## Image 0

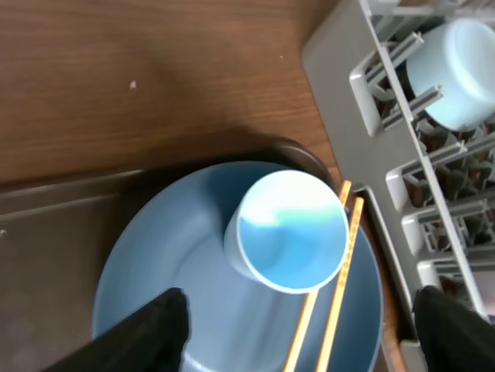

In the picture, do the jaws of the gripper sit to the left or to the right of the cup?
Left
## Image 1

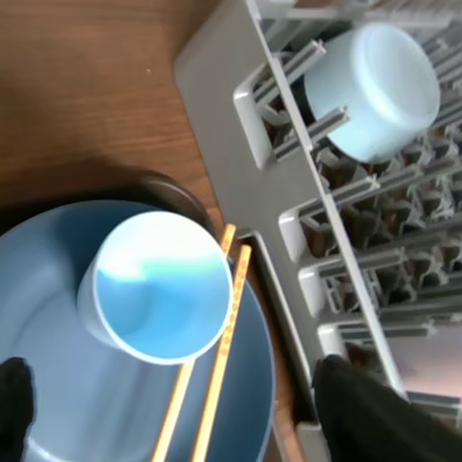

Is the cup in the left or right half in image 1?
Right
